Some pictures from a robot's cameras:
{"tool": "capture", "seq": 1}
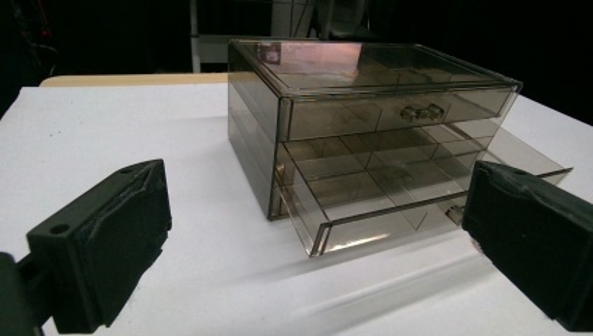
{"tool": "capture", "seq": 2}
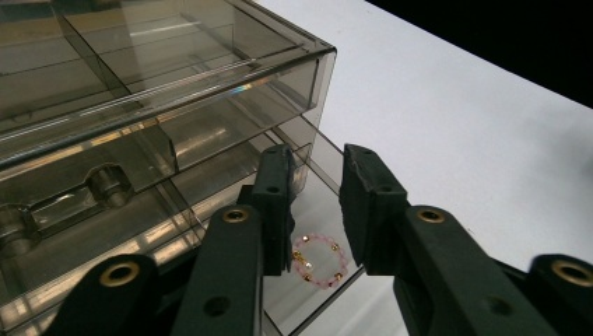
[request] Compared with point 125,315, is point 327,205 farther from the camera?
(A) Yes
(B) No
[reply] A
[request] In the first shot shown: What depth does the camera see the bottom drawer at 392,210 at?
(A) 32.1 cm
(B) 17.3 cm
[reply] B
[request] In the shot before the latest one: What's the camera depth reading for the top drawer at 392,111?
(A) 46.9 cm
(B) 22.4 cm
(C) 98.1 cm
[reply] B
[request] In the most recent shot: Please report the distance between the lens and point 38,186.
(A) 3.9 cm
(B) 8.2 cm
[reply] B
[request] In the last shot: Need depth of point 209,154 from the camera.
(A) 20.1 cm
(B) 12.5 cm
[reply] B
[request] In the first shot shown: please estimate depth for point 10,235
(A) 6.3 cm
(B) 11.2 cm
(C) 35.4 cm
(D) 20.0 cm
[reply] D
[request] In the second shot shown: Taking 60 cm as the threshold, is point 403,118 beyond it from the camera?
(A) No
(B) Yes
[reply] A
